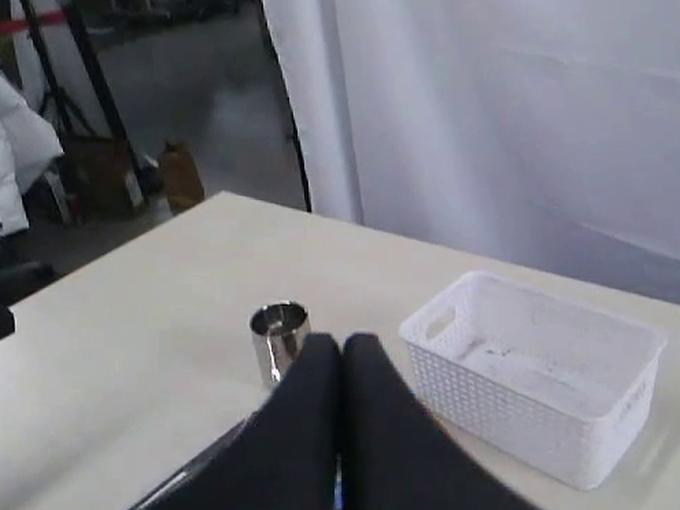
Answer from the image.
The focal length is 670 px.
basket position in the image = (532, 370)
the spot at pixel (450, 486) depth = 0.07 m
